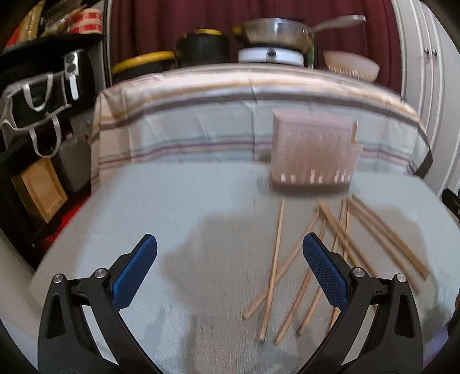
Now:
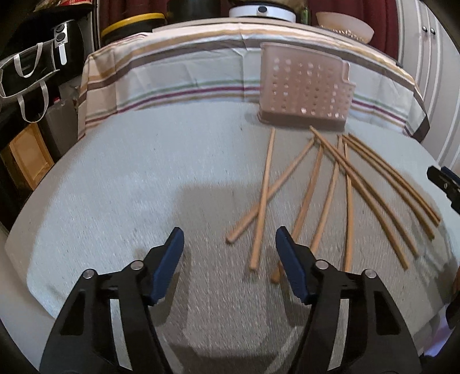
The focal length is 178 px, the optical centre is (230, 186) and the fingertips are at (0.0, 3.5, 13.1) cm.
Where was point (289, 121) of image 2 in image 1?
[297, 189]
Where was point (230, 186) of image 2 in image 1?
[245, 268]
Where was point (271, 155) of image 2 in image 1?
[280, 236]
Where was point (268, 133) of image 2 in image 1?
[278, 208]
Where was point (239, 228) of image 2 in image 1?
[252, 308]
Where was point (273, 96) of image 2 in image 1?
[283, 167]
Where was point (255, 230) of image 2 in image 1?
[265, 308]
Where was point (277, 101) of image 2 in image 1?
[287, 171]
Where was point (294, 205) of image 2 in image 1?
[296, 285]
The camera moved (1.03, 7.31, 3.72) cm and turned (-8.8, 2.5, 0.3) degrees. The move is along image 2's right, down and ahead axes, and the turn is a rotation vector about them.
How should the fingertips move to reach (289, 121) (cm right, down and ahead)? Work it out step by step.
Match in image 1: (297, 189)
Lens distortion: too large to triangulate
Estimated depth ~ 29.5 cm
Right of the camera ~ 10.8 cm
Down from the camera ~ -11.8 cm
From the fingertips = (right, down, depth) - fingertips = (10.8, -11.8, 29.5) - (0.0, 3.5, 13.1) = (10.8, -15.3, 16.4) cm
Would the fingertips close on that exact spot? no
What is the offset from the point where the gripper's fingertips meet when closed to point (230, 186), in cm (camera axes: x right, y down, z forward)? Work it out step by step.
Match in image 1: (245, 268)
Lens distortion: too large to triangulate
Estimated depth ~ 18.5 cm
Right of the camera = (x - centre x) * depth / focal length = (230 - 230) * 18.5 / 178 = 0.0 cm
Down from the camera = (y - centre y) * depth / focal length = (186 - 186) * 18.5 / 178 = 0.0 cm
From the fingertips = (right, down, depth) - fingertips = (0.0, 0.0, 18.5) - (0.0, 3.5, 13.1) = (0.0, -3.5, 5.4) cm
Would the fingertips close on that exact spot? no
